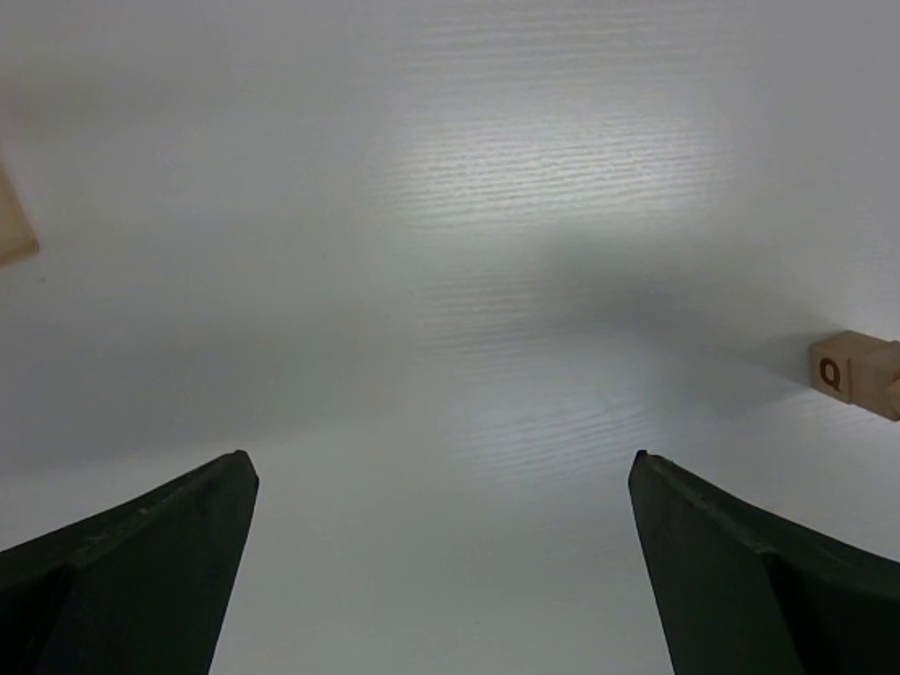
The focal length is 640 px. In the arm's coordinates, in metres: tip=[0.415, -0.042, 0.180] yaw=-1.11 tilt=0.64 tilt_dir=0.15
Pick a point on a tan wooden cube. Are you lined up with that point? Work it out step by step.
Tan wooden cube: pixel (884, 365)
Spot straight below the gripper: (373, 337)
Error right in the image ≈ 0.261 m
Error up in the image ≈ -0.019 m
Image right, in the arm's axes = (cos(yaw), sin(yaw)) = (cos(-1.11), sin(-1.11)) = (0.445, -0.896)
Image up, in the arm's axes = (-sin(yaw), cos(yaw)) = (0.896, 0.445)
Move = error right · image right + error up · image up = 0.261 · (0.445, -0.896) + (-0.019) · (0.896, 0.445) = (0.099, -0.242) m
Goal = tip + move = (0.415, -0.042) + (0.099, -0.242) = (0.514, -0.284) m
Length of the move = √(0.099² + (-0.242)²) = 0.261 m
Lined up (within 0.02 m)? 0.261 ≥ 0.02, so no
